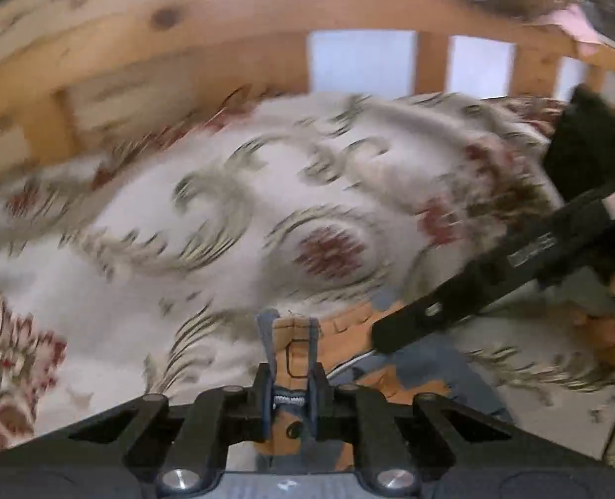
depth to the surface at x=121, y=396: 19.4 cm.
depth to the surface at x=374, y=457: 6.2 cm.
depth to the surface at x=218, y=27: 30.7 cm.
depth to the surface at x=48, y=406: 17.6 cm.
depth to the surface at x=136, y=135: 36.4 cm.
